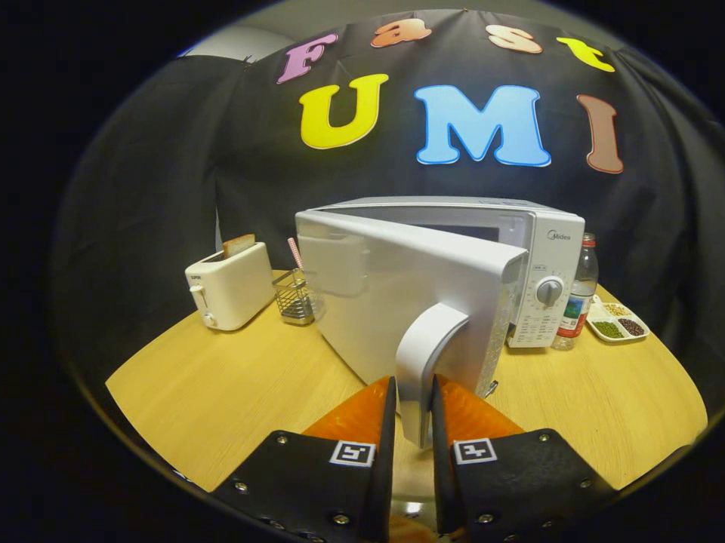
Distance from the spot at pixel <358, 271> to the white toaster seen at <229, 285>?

Approximately 392mm

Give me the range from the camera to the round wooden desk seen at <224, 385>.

Approximately 329mm

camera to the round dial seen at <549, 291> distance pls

Approximately 258mm

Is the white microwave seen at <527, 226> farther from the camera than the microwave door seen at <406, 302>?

Yep

